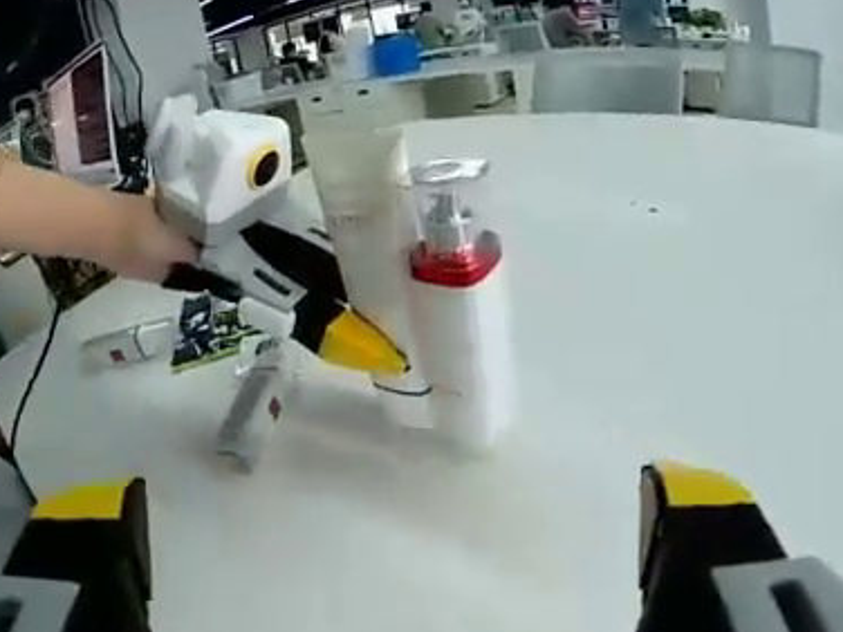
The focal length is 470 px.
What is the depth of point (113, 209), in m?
0.269
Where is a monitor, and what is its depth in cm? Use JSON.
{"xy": [79, 93], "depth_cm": 67.5}
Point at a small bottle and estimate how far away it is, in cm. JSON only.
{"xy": [458, 270], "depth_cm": 20.6}
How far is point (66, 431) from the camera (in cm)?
34.4
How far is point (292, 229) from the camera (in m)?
0.295
